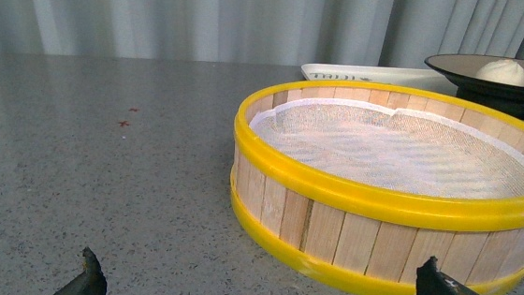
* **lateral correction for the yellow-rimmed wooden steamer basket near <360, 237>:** Right by 6.2 cm.
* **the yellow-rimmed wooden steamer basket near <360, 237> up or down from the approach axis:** Down.
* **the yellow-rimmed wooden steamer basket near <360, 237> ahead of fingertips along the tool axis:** 8.2 cm.
